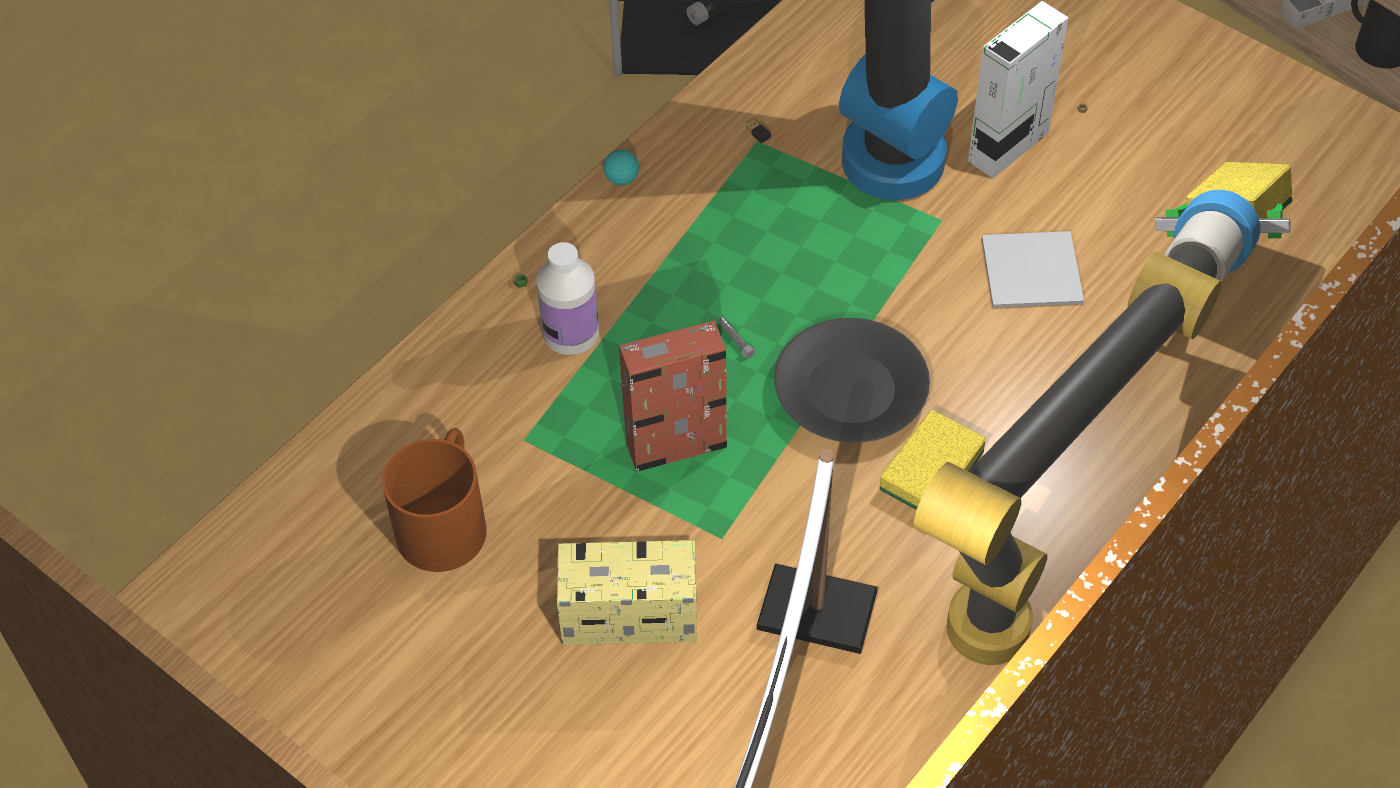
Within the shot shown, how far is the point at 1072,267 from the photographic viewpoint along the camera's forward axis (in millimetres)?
2269

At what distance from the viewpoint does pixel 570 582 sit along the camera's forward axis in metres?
1.960

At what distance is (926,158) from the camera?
2.324m

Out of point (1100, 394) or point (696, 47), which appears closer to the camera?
point (1100, 394)

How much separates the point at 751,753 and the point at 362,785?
0.406 meters

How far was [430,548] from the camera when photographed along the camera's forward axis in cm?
202.8

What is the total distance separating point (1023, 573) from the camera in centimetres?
188.6

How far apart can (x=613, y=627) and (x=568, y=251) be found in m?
0.393

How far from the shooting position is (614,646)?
6.600ft

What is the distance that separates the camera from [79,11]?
137.54 inches

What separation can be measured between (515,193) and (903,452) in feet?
4.231

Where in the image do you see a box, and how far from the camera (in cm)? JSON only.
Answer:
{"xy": [1017, 88], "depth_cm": 225.8}

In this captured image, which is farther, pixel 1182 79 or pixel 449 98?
pixel 449 98

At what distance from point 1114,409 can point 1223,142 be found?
40.2 centimetres

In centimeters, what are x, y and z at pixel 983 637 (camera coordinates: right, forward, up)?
(26.4, 197.2, -22.6)

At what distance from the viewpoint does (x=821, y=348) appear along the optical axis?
2.204 metres

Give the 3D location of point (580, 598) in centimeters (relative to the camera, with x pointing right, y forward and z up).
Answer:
(-11.0, 194.9, -18.8)

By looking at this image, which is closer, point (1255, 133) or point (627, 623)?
point (627, 623)
